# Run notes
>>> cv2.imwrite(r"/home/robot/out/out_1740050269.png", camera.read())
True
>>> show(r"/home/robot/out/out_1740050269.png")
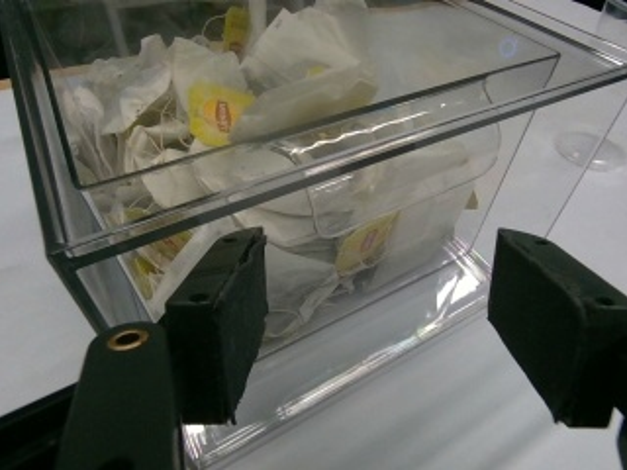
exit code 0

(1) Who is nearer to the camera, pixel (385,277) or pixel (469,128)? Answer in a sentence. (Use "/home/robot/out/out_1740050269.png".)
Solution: Pixel (469,128) is nearer.
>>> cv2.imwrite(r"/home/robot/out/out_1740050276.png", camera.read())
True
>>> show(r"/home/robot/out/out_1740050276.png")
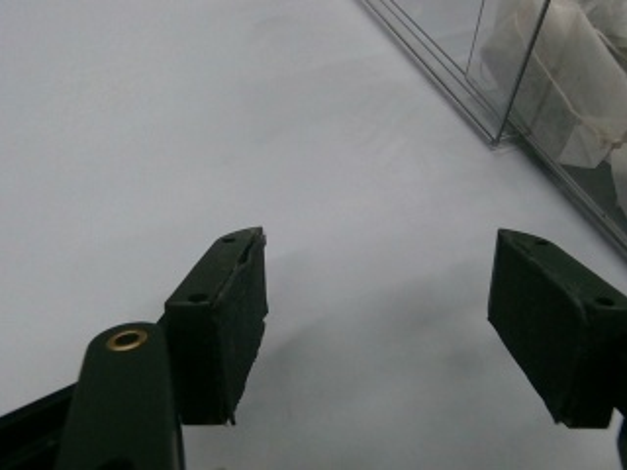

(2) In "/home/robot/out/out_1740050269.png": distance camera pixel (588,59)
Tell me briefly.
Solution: 122 mm, roughly.
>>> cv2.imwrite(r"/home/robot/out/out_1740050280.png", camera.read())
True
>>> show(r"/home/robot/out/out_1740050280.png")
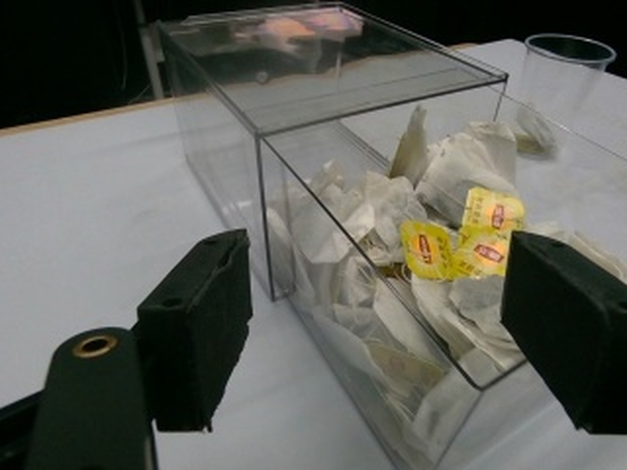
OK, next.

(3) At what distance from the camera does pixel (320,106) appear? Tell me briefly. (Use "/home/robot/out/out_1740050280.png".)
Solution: Roughly 219 mm.
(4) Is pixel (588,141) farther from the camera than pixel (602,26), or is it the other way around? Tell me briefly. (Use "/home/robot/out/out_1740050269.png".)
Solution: Looks like pixel (602,26).
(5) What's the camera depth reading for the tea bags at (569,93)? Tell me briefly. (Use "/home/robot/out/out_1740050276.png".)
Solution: Close to 123 mm.
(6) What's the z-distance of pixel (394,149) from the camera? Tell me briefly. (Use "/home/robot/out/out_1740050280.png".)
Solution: Roughly 262 mm from the viewpoint.
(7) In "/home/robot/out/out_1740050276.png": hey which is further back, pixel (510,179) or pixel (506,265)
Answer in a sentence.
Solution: Pixel (510,179) is further away.
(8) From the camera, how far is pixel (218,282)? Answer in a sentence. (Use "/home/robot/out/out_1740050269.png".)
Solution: It's about 75 mm away.
